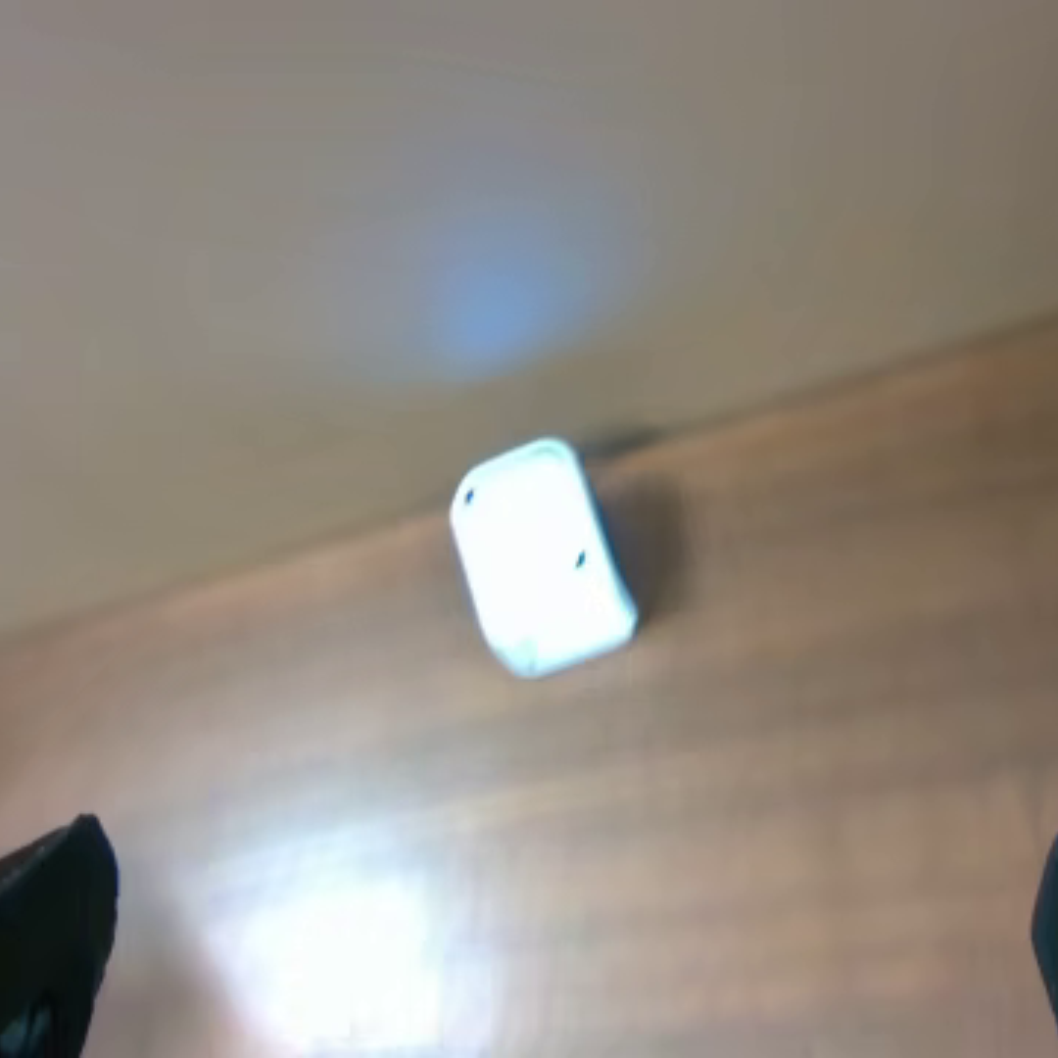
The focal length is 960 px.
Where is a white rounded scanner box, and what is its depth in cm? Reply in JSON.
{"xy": [556, 606], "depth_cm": 61.3}
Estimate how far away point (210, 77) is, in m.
0.448
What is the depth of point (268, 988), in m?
0.622
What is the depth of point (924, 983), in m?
0.486
